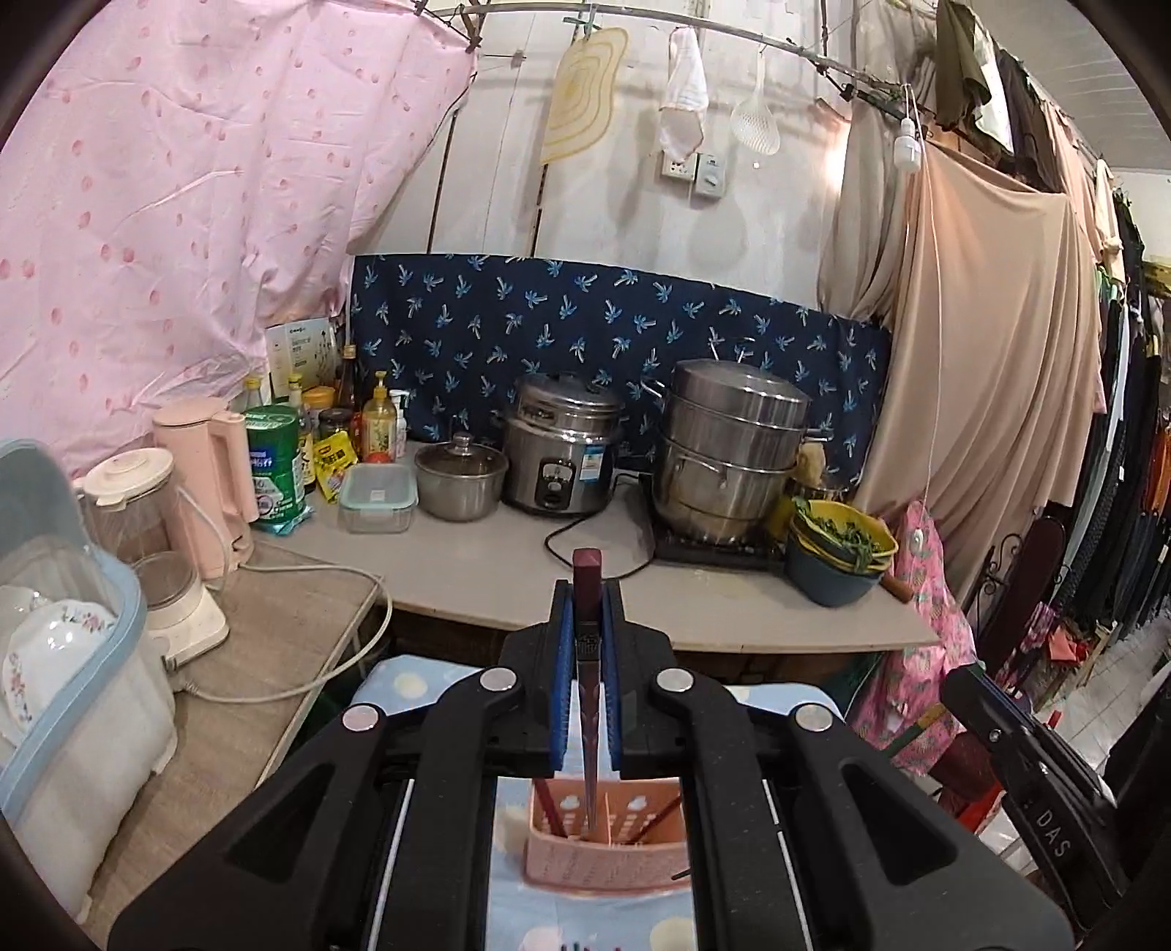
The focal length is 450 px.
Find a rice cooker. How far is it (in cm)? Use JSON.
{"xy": [563, 421], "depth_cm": 84.8}
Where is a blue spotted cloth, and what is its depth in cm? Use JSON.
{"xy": [453, 328], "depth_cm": 105.2}
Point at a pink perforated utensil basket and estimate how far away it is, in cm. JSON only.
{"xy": [620, 827], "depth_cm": 32.5}
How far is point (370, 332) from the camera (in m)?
1.050
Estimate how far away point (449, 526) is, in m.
0.830
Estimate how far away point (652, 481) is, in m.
0.920
